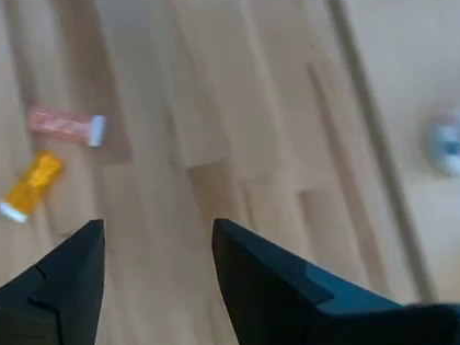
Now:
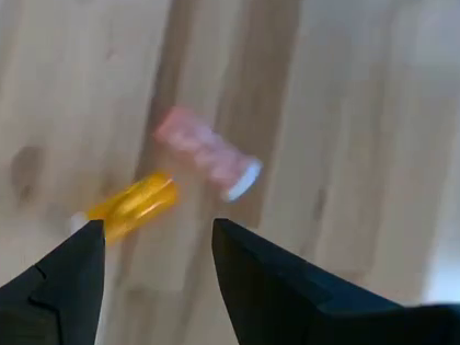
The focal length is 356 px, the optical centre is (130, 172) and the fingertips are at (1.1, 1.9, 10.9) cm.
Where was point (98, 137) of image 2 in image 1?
out of view
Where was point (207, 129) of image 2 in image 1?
[66, 108]
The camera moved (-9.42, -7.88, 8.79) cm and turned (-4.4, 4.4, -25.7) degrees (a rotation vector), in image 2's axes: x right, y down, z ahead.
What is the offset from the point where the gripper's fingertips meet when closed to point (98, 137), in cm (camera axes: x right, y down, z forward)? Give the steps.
Same point in image 1: out of view, so can't triangulate
Depth ≈ 21.6 cm
Right of the camera = (x - centre x) × depth / focal length = (98 - 130) × 21.6 / 356 = -1.9 cm
Down from the camera = (y - centre y) × depth / focal length = (137 - 172) × 21.6 / 356 = -2.1 cm
From the fingertips = (right, down, depth) - fingertips = (-1.9, -2.1, 21.6) - (1.1, 1.9, 10.9) = (-3.0, -4.0, 10.7) cm
Would closing now pinch that exact spot? no
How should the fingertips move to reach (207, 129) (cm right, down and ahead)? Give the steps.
Same point in image 1: (66, 108)
Lens distortion: small
With the camera's turn undone = (66, 108) rotated by (4.4, -4.4, 25.7) degrees = (78, 51)
Disparity in x = 78 - 207 = -129 px
Pixels from centre = 78 - 130 = -52 px
Depth = (focal length × move right - pixels from centre × move ahead) / disparity = (356 × (-9.42) - (-52) × 8.79) / (-129) = (-3353.52 - (-457.08)) / (-129) = -2896.44 / (-129) = 22.5 cm
Right of the camera = (x - centre x) × depth / focal length = (207 - 130) × 22.5 / 356 = 4.9 cm
Down from the camera = (y - centre y) × depth / focal length = (129 - 172) × 22.5 / 356 = -2.7 cm
From the fingertips = (right, down, depth) - fingertips = (4.9, -2.7, 22.5) - (1.1, 1.9, 10.9) = (3.8, -4.6, 11.6) cm
Would closing now pinch that exact spot? no
